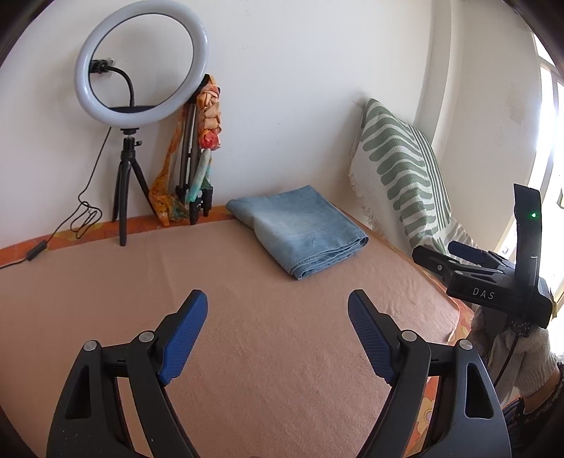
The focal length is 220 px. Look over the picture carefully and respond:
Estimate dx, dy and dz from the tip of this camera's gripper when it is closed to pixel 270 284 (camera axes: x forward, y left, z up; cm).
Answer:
(21.1, 1.4, -4.9)

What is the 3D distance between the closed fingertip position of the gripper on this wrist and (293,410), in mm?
167

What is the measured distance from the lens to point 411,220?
0.558m

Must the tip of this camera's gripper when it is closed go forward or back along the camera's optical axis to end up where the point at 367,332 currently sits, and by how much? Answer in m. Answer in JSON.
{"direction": "back", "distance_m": 0.048}

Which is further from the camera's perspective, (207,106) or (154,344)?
(207,106)

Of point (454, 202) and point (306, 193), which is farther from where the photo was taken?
point (454, 202)

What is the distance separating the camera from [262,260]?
1.274ft

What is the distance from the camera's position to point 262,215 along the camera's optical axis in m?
0.447

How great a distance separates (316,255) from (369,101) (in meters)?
0.583

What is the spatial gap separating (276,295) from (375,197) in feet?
1.579

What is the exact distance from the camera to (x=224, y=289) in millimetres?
312

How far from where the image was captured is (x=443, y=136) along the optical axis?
92.8cm

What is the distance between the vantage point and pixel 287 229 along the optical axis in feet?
1.404

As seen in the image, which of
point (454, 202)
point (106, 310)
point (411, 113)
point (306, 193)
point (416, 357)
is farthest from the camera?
point (454, 202)

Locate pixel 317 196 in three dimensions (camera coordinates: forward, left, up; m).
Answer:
(0.556, -0.100, 0.096)

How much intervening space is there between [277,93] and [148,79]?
1.010ft

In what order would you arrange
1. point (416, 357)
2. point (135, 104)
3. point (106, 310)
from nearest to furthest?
point (416, 357)
point (106, 310)
point (135, 104)

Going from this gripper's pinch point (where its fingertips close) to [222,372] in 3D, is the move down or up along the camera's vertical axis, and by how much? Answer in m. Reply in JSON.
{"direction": "down", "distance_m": 0.125}

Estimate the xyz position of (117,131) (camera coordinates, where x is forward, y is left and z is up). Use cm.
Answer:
(29.8, 31.5, 19.8)

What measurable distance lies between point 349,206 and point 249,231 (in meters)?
0.521

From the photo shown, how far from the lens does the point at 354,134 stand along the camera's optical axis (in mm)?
672

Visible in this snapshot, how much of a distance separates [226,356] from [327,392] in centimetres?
12.9

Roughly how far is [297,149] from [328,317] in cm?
45.9

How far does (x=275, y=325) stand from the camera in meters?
0.277

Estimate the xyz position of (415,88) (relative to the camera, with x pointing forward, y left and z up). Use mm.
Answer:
(723, -672, 708)

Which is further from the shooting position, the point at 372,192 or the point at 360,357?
the point at 372,192

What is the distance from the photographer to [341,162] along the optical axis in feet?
2.333
